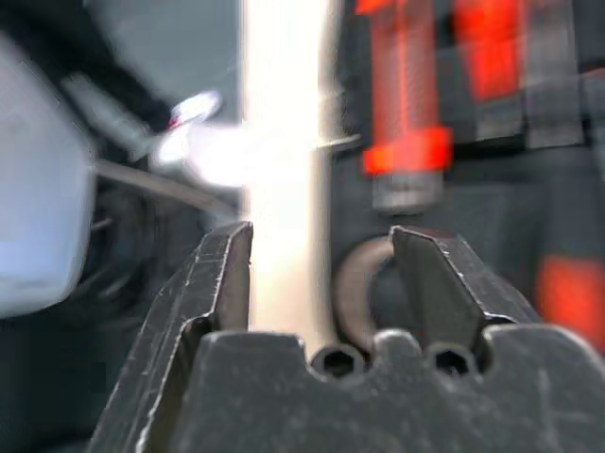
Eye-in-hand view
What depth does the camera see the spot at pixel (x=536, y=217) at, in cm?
Somewhere near 13.9 cm.
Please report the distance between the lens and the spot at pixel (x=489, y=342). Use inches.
The depth is 2.5 in.
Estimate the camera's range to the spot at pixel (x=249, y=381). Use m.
Estimated at 0.057 m.
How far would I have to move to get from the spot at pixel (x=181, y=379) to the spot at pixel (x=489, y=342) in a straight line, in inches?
Looks like 2.1 in.
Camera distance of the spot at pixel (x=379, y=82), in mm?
About 176 mm.
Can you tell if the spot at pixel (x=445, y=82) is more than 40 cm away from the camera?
no
